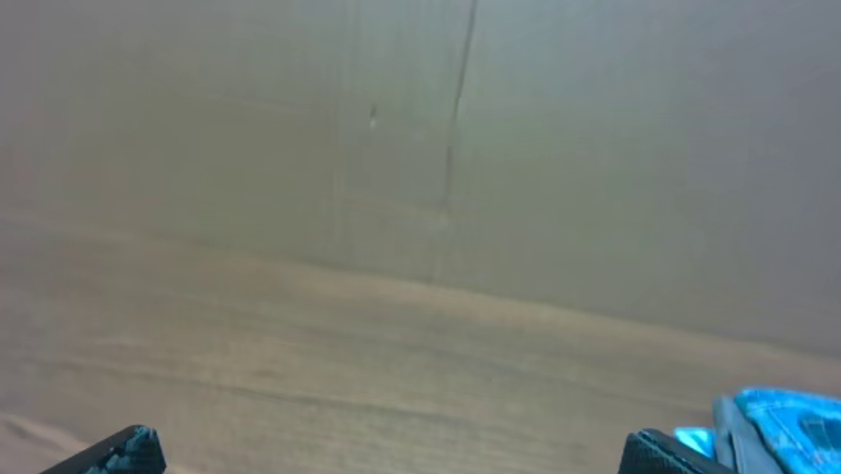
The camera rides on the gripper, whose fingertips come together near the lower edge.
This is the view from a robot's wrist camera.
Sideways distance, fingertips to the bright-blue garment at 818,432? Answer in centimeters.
Maybe 30.0cm right.

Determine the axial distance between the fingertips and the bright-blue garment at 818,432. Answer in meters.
Something like 0.197m.

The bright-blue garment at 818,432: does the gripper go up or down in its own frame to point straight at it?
Move the gripper down.

